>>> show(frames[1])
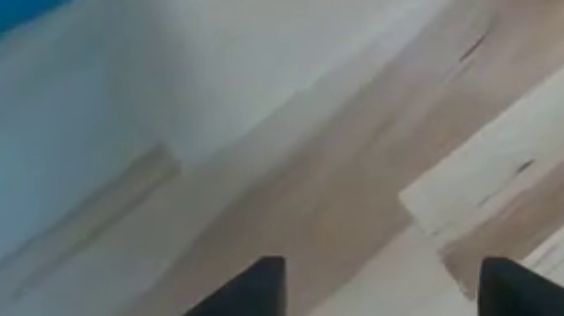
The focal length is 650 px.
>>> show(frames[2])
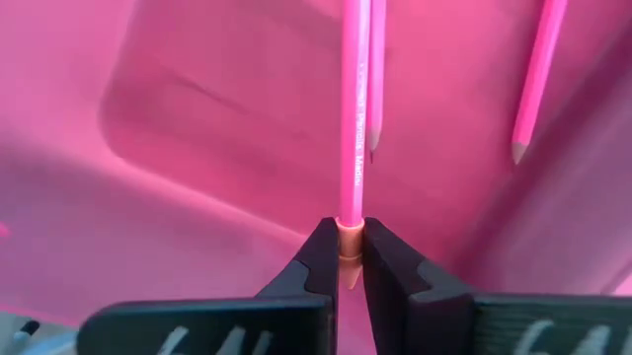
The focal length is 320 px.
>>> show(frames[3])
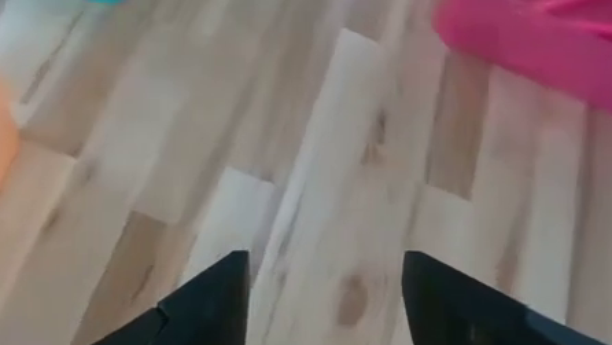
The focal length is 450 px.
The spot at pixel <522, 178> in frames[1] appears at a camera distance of 211 mm.
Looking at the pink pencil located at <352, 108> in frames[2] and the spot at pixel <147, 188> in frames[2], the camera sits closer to the pink pencil located at <352, 108> in frames[2].
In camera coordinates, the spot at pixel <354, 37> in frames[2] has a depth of 83 mm.
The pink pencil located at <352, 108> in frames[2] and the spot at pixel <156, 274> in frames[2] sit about 122 mm from each other.
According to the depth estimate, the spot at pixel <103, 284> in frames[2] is 145 mm from the camera.
